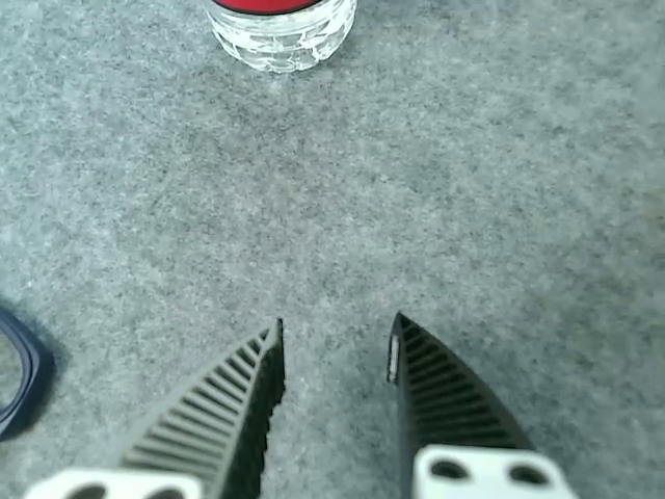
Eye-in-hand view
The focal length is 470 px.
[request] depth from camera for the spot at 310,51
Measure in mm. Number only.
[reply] 175
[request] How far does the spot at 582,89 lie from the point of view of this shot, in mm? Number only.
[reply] 174
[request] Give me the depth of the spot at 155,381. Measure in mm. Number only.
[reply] 155
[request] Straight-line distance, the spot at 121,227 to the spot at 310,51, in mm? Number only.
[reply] 95
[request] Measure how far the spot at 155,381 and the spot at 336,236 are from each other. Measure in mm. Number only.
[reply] 77
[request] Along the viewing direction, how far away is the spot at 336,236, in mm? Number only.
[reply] 165
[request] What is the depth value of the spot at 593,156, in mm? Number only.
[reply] 167
